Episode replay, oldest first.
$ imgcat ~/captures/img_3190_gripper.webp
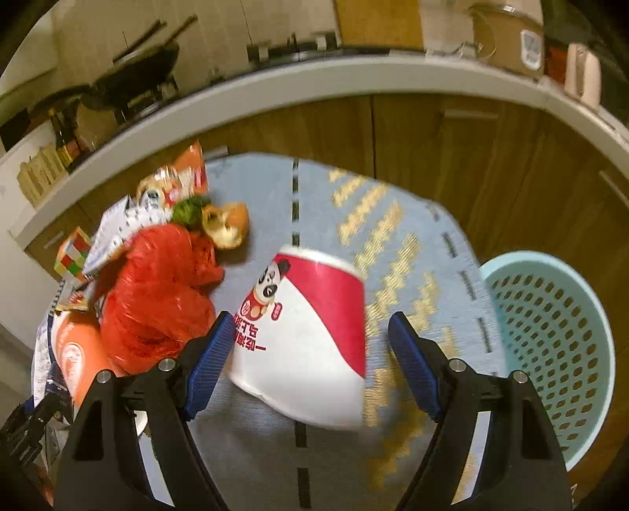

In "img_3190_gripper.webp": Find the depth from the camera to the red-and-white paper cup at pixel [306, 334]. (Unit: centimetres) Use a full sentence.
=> From the lens, the red-and-white paper cup at pixel [306, 334] is about 10.2cm away.
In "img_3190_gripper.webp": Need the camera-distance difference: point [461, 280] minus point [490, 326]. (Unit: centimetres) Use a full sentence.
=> Point [461, 280] is more remote from the camera than point [490, 326] by 2.2cm.
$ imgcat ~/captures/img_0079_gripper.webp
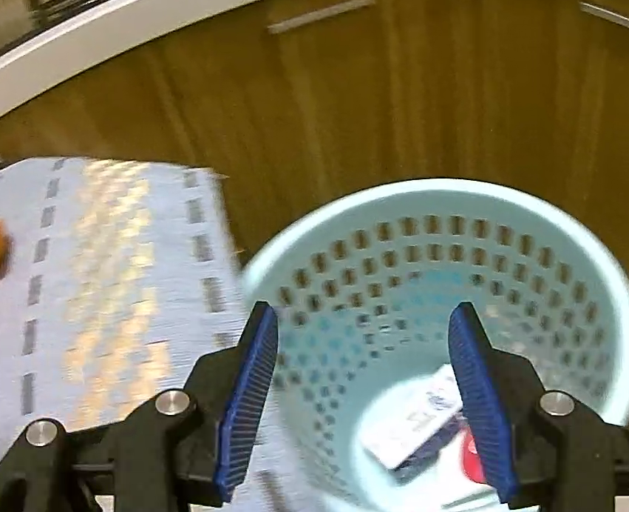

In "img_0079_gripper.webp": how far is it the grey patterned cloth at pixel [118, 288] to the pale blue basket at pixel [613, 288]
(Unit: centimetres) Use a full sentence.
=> The grey patterned cloth at pixel [118, 288] and the pale blue basket at pixel [613, 288] are 30.7cm apart.
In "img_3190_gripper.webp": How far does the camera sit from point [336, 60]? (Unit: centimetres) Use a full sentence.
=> Point [336, 60] lies at roughly 26.6cm from the camera.
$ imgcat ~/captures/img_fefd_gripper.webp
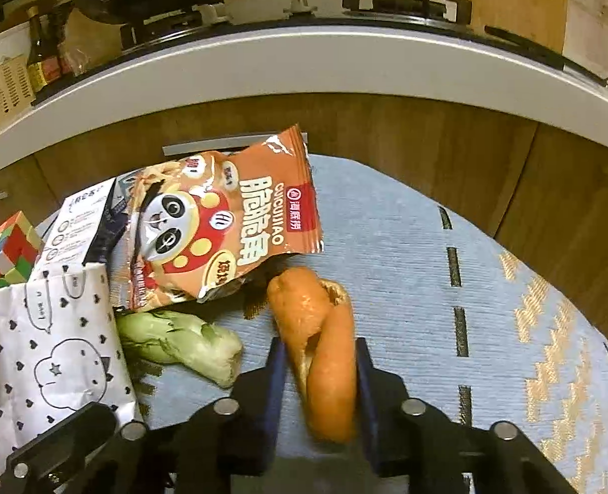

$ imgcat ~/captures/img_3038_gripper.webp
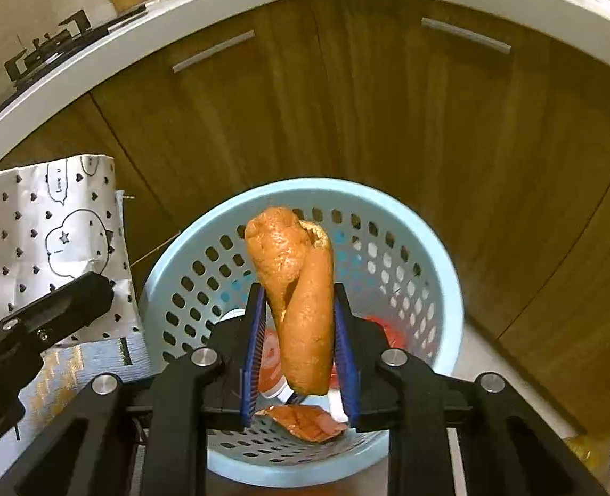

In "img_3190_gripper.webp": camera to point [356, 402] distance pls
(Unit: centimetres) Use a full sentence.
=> The scene depth at point [356, 402] is 9.5cm.
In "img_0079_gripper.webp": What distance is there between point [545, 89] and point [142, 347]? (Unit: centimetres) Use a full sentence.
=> The segment joining point [545, 89] and point [142, 347] has a length of 59.0cm.
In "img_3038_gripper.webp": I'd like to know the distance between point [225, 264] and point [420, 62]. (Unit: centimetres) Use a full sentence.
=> The distance from point [225, 264] to point [420, 62] is 41.5cm.
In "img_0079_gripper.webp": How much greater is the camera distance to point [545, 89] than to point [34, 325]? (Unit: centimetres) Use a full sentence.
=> The range offset of point [545, 89] beyond point [34, 325] is 29.6cm.
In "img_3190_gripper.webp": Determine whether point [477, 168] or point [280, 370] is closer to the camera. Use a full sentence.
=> Out of point [477, 168] and point [280, 370], closest to the camera is point [280, 370].
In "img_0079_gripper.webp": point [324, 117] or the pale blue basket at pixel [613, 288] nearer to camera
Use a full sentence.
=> Of point [324, 117] and the pale blue basket at pixel [613, 288], nearest the camera position is the pale blue basket at pixel [613, 288].
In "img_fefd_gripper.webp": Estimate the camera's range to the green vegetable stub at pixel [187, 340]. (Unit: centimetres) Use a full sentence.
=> The distance between the lens and the green vegetable stub at pixel [187, 340] is 12.3cm.
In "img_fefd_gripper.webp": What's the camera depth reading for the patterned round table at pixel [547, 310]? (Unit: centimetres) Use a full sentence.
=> The z-distance from the camera to the patterned round table at pixel [547, 310] is 13.2cm.
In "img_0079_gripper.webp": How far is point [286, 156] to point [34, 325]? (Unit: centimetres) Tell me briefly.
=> Straight-line distance, point [286, 156] to point [34, 325]: 43.7cm.
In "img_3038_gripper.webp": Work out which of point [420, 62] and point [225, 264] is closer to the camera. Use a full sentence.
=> Of point [420, 62] and point [225, 264], the camera is closer to point [225, 264].
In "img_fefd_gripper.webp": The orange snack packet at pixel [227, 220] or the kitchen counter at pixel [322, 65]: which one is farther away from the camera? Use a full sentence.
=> Given the orange snack packet at pixel [227, 220] and the kitchen counter at pixel [322, 65], the farther one from the lens is the kitchen counter.
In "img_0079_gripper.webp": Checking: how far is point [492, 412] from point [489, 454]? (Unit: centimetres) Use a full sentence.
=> The direct distance between point [492, 412] and point [489, 454] works out to 0.9cm.
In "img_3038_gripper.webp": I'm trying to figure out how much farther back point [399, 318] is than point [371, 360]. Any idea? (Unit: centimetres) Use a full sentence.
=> The camera's distance to point [399, 318] is greater than its distance to point [371, 360] by 26.8cm.
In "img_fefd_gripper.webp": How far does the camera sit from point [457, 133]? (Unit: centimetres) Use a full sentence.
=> The image puts point [457, 133] at a depth of 24.7cm.
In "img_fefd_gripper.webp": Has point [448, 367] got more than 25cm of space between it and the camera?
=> No
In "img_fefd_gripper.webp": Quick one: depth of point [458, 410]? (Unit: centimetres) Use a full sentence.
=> Looking through the camera, point [458, 410] is about 10.4cm away.
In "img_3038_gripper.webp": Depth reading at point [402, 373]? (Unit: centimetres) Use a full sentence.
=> The range from the camera to point [402, 373] is 7.6cm.
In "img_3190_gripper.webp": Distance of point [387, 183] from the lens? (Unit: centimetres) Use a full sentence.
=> Seen from the camera, point [387, 183] lies at a depth of 42.9cm.
